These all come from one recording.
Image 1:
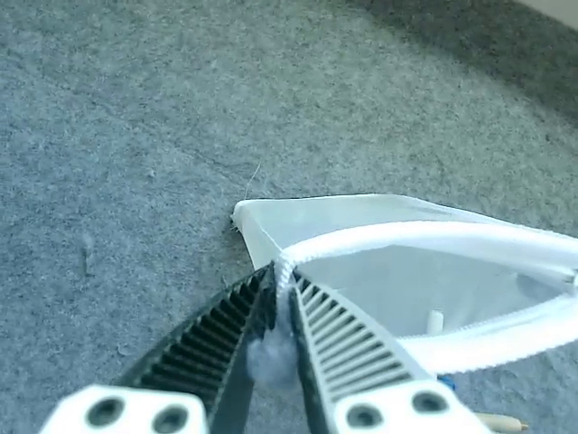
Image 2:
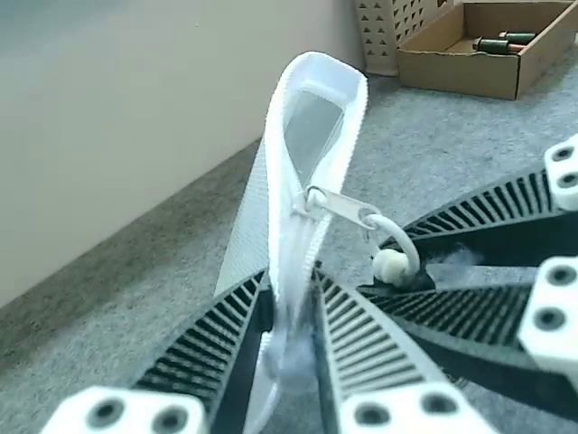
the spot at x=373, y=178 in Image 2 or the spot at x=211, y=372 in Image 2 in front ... the spot at x=211, y=372 in Image 2
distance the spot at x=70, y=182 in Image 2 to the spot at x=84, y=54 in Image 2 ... 13.1 centimetres
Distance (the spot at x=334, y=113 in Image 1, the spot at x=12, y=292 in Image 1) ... 29.8 centimetres
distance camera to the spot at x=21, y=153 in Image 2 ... 39.8 centimetres
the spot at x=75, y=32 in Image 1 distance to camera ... 37.4 centimetres
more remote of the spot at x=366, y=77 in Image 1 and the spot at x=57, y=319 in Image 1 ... the spot at x=366, y=77 in Image 1
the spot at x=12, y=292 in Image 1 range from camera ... 29.7 centimetres
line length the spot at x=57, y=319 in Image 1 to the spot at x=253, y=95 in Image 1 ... 24.2 centimetres
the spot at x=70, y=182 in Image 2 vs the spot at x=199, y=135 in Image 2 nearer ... the spot at x=70, y=182 in Image 2
